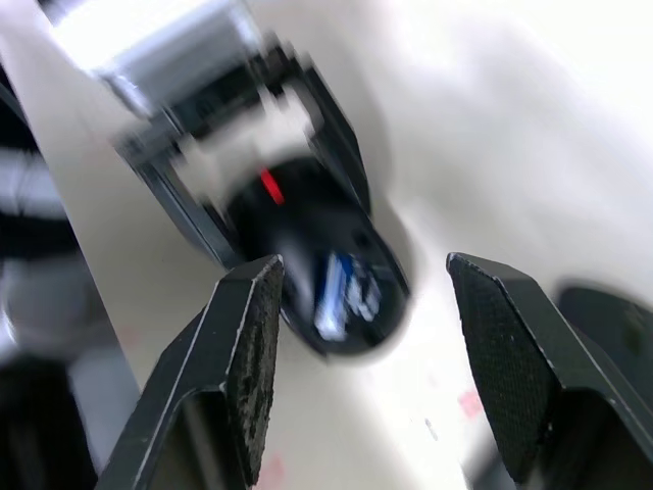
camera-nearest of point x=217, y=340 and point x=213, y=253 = point x=217, y=340
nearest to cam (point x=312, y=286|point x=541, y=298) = point x=541, y=298
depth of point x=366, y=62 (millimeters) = 239
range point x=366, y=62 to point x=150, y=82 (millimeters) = 160
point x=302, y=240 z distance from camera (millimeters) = 178
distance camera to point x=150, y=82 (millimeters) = 111
